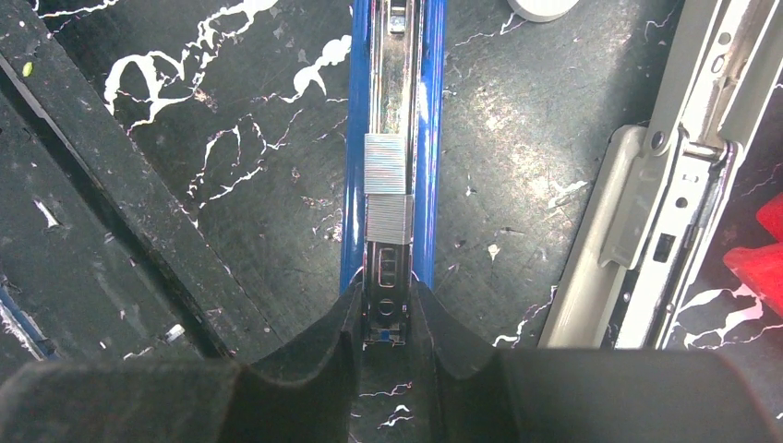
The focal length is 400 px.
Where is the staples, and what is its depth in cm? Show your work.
Position in the image: (387, 189)
Opposite edges: (385, 134), (385, 194)
Apparent size = 194 - 134 = 60 px
Physical size ≈ 1.9 cm
Distance from the camera = focal length * physical size / apparent size = 400 * 1.9 / 60 = 12.7 cm
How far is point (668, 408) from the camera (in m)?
0.032
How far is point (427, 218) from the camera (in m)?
0.147
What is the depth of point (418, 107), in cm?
13.8
